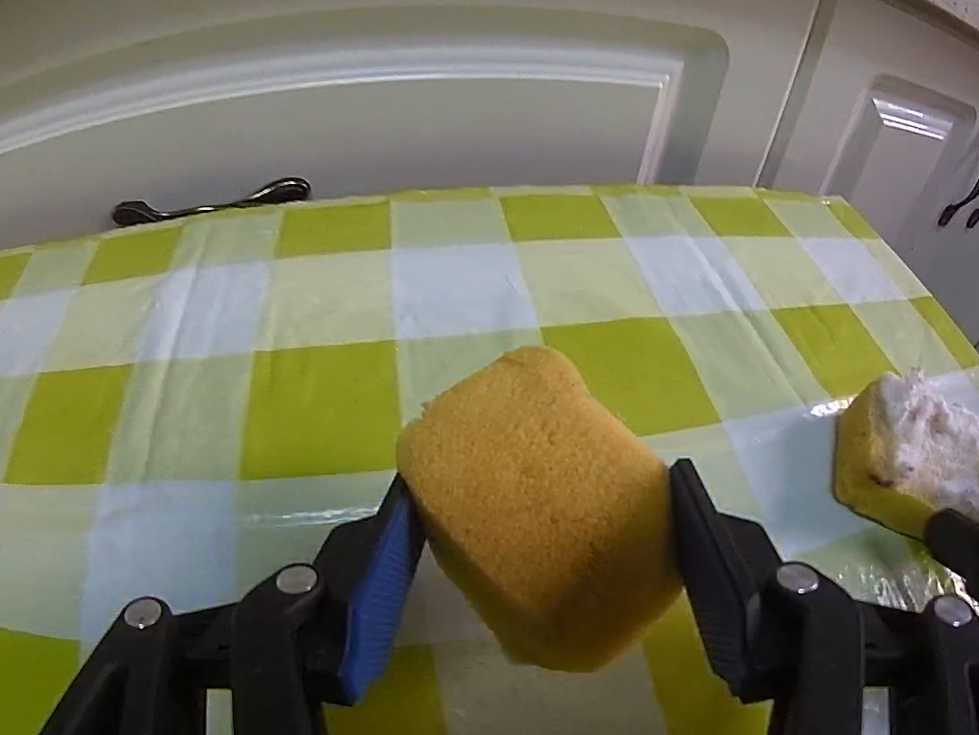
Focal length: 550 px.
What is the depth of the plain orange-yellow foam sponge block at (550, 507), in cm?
11.9
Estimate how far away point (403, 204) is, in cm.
26.9
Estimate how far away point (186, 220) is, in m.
0.244
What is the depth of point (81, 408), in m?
0.157
